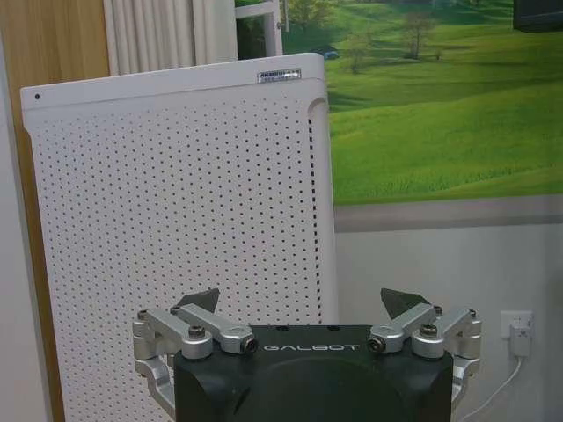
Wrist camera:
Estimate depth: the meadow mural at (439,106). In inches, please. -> 39.3 inches.
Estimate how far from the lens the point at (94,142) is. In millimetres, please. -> 614 millimetres.
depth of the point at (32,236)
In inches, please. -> 28.0 inches.
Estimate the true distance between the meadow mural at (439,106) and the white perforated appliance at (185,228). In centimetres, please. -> 81.1 centimetres.
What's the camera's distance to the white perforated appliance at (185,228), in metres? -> 0.602 metres.
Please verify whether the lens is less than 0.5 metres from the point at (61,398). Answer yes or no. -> No.
